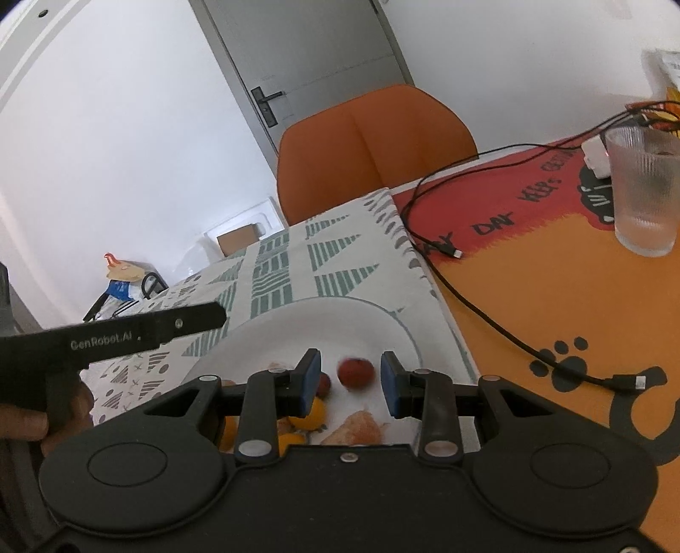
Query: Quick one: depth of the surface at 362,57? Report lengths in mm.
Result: ~1353 millimeters.
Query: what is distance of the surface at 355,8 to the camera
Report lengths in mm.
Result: ~1198 millimeters.
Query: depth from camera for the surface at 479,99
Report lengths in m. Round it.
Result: ~0.93 meters.
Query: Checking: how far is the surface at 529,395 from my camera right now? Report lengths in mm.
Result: ~74 millimeters.
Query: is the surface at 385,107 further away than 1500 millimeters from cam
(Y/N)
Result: N.
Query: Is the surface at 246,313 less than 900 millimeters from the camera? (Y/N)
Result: Y.
